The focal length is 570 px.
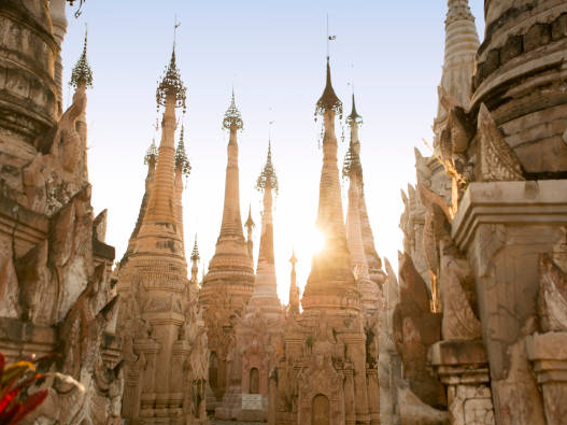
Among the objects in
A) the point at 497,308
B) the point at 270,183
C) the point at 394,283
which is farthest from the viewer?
the point at 270,183

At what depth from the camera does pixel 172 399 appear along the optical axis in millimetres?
16292

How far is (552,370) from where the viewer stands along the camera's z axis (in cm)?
329

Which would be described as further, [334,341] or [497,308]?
[334,341]

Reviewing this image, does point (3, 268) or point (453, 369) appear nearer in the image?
point (453, 369)

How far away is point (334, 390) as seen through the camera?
50.6 feet

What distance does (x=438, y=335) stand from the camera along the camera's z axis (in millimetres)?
4337

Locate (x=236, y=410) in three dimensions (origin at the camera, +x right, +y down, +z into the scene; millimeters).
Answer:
(-1984, 8308, 23870)

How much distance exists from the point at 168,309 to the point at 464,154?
13824 mm

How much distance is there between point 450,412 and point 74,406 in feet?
9.59

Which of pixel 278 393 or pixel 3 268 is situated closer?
pixel 3 268

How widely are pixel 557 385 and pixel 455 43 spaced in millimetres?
9257

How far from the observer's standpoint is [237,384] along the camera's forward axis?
2495 cm

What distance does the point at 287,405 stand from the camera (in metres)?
17.0

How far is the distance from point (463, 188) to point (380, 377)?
5.03 m

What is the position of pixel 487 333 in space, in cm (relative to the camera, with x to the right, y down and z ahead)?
(133, 78, 366)

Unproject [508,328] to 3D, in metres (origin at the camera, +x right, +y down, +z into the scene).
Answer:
(1.44, 0.75, 3.61)

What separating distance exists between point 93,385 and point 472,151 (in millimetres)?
4186

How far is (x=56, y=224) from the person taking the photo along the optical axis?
18.4ft

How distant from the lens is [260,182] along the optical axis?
41509 millimetres

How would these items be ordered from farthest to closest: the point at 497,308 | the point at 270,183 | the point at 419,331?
the point at 270,183 → the point at 419,331 → the point at 497,308

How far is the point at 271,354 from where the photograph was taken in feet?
76.0

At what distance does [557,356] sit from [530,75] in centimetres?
239
